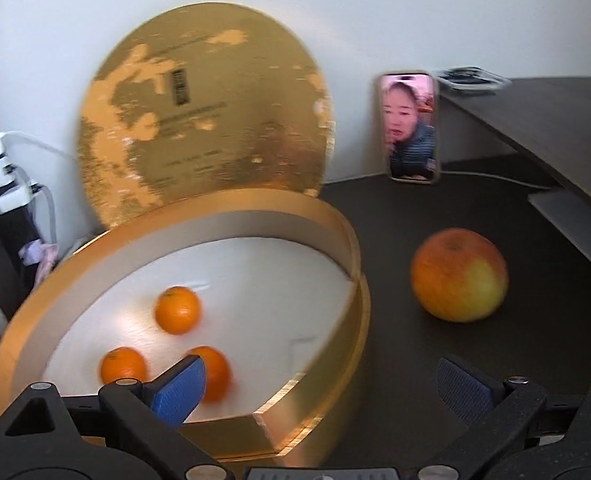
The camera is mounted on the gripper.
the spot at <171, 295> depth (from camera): 36.4 cm.
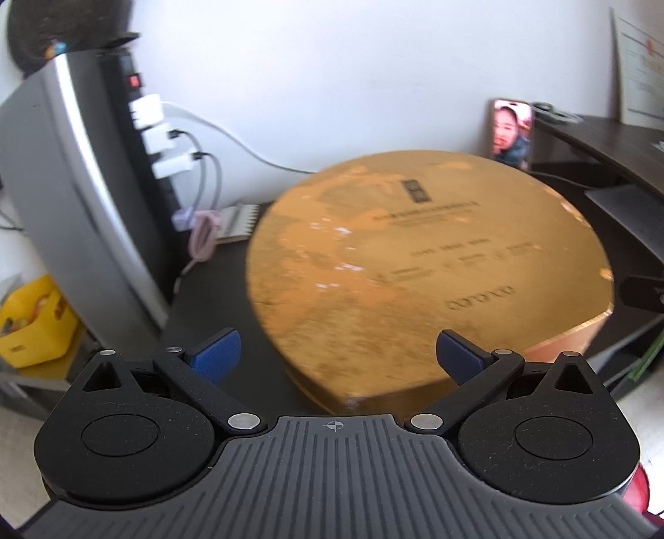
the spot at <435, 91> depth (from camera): 51.2 cm.
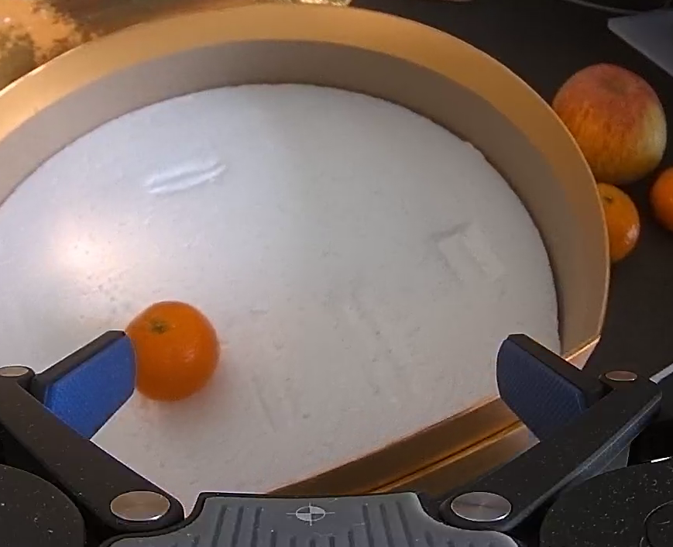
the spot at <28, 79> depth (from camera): 33.2 cm.
